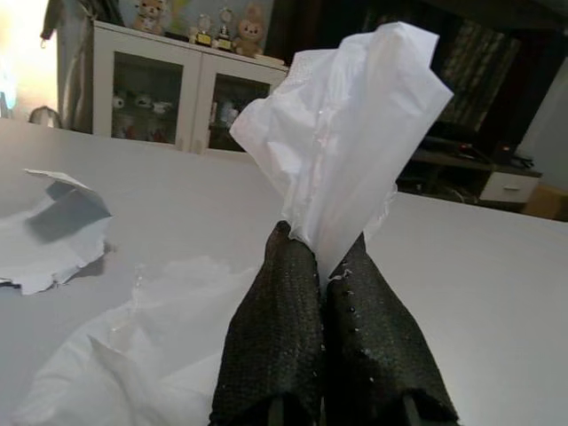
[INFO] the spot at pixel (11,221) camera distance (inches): 13
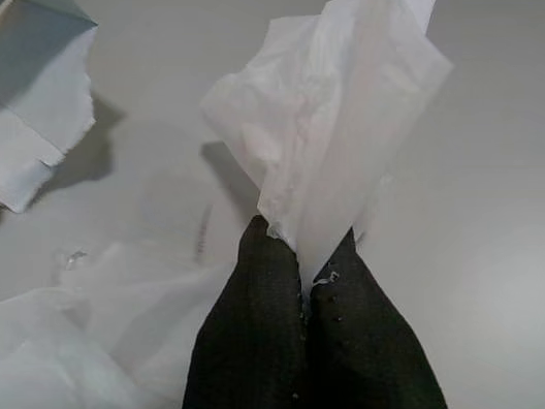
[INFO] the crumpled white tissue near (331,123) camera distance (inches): 3
